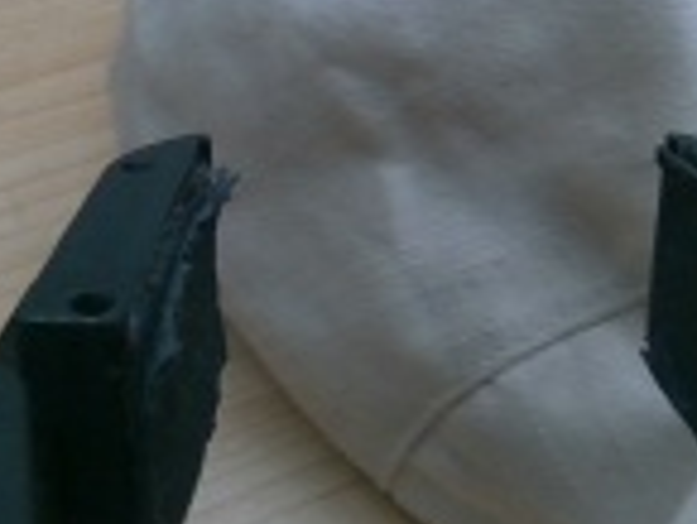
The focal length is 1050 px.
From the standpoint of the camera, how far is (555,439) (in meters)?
0.156

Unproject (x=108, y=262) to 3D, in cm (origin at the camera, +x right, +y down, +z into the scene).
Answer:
(-1.8, 0.0, 8.0)

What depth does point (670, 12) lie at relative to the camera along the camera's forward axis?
0.440 ft

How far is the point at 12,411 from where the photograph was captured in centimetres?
6.7

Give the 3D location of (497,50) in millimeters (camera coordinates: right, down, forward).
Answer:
(21, -31, 149)

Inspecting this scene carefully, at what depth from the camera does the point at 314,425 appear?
197 mm

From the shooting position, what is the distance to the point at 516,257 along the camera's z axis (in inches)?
6.18

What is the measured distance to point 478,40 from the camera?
0.150 m

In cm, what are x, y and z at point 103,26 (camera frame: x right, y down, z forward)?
(-6.2, -5.9, 25.6)

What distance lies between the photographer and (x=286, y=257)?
176mm

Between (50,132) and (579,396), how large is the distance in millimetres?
140

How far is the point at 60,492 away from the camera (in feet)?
0.249

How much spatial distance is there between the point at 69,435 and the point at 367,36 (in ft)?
0.314

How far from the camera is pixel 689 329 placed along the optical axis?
9.4cm
